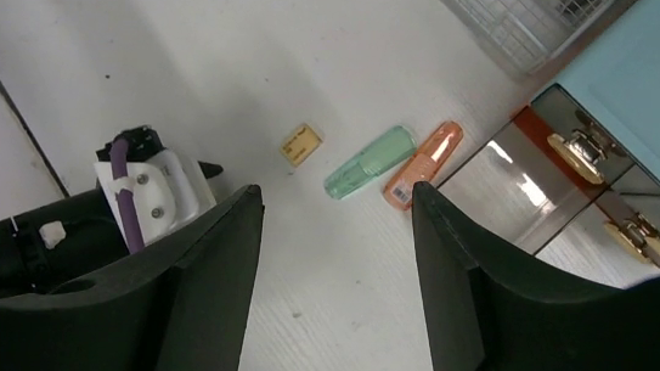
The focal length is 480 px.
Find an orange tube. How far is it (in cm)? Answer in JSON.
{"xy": [433, 152], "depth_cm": 39.9}
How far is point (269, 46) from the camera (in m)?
0.441
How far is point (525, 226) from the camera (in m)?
0.391
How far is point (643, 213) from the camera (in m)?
0.296
